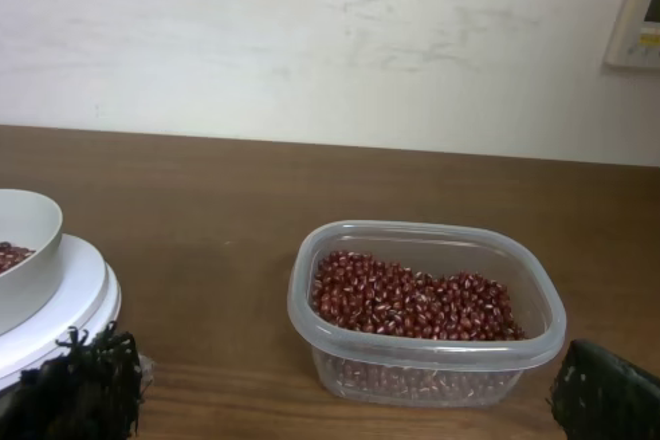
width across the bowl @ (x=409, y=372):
156mm
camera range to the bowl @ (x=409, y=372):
243mm
